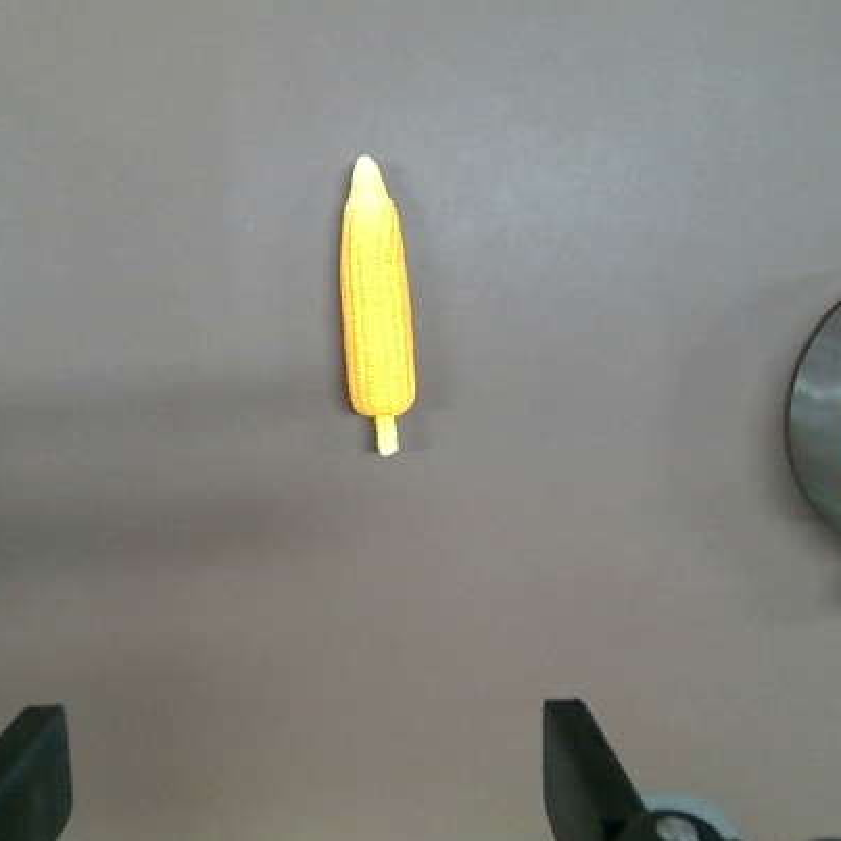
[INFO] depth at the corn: 0.546 m
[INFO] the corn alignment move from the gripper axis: Right by 0.022 m, then up by 0.115 m
